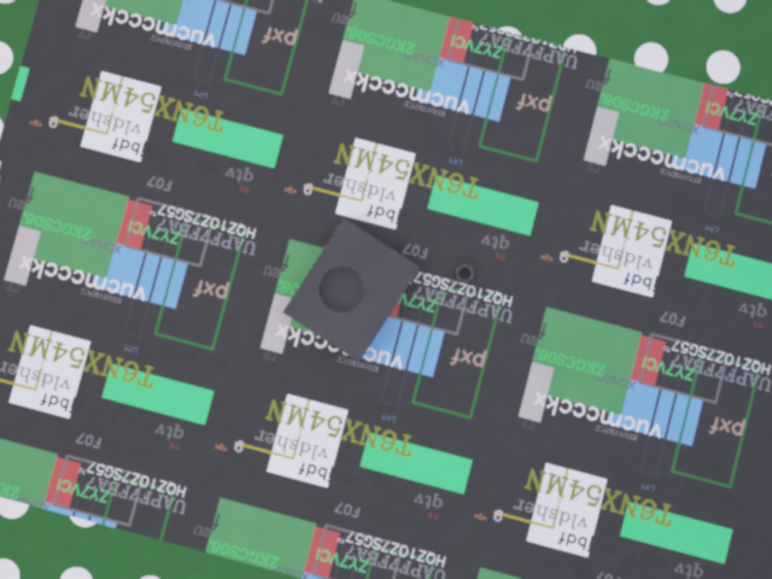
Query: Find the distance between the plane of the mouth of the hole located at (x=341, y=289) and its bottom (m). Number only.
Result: 0.005
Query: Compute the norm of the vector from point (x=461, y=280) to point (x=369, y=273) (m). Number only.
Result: 0.052
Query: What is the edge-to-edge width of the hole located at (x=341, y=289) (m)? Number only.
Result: 0.025
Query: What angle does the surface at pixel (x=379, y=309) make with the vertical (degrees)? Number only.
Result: 90
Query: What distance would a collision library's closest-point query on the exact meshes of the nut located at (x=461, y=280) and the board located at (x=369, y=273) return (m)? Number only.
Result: 0.020
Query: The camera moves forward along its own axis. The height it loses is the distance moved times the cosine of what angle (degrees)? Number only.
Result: 5
